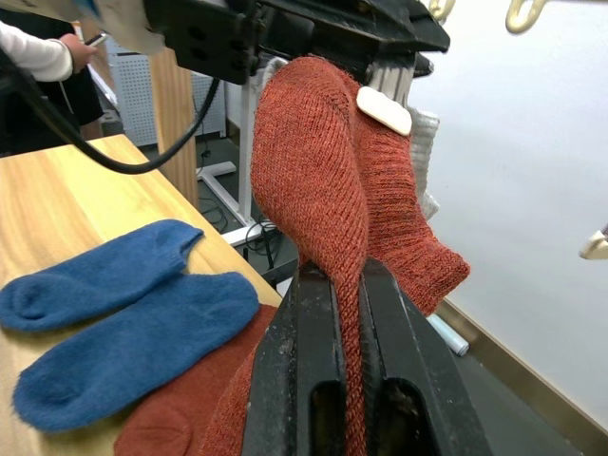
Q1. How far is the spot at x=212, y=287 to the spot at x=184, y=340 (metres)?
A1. 0.058

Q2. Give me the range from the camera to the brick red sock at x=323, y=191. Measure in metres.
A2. 0.092

